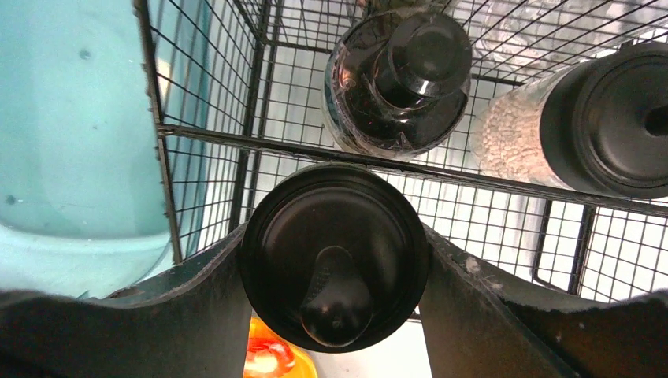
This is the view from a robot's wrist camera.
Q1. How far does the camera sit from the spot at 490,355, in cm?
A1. 7.1

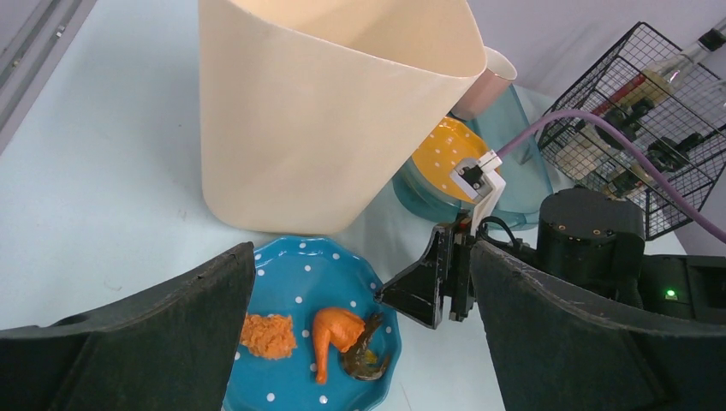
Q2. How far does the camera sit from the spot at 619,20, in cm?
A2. 74.9

